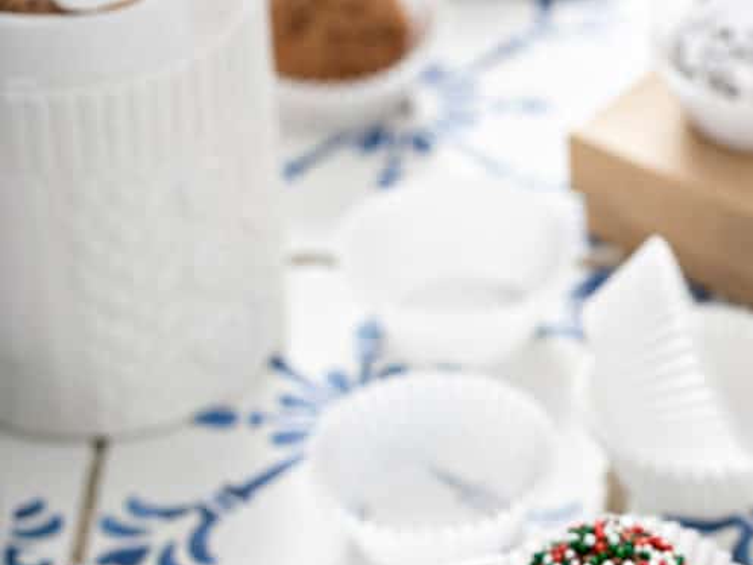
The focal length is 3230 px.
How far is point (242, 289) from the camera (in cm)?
64.5
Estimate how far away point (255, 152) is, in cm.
63.3
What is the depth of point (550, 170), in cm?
71.3
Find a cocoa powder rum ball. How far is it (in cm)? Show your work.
Pixel: (336, 23)
Endpoints: (269, 14), (412, 31)
Span in pixels = √((412 − 269)² + (31 − 14)²) = 144 px
Actual span ≈ 3.1 cm
Distance from the camera = focal length × actual span ÷ span in pixels = 3230 × 3.1 ÷ 144 = 69.5 cm
